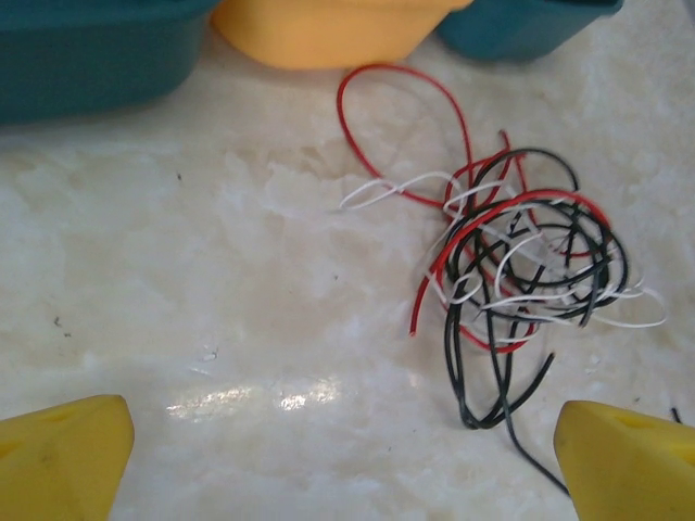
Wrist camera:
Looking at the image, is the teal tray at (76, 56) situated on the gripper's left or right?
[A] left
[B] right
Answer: A
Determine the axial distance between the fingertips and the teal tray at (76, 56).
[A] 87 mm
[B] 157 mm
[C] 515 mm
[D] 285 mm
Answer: A
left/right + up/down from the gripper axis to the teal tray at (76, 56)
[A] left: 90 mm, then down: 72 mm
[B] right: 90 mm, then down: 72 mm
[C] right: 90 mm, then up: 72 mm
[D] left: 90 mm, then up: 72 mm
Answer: D
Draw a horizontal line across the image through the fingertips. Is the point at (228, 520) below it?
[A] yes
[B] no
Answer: A
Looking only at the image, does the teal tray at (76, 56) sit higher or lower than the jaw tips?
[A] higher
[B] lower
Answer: A
